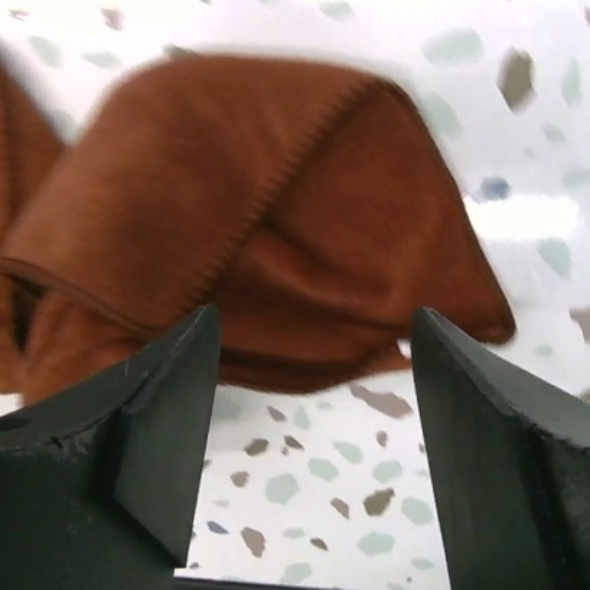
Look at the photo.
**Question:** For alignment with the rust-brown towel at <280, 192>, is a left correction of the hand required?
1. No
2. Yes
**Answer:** 2. Yes

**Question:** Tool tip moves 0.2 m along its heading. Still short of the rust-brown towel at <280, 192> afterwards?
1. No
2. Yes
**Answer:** 1. No

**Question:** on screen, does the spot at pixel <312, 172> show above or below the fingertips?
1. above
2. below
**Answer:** 1. above

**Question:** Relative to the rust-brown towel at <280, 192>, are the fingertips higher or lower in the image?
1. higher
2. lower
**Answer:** 2. lower

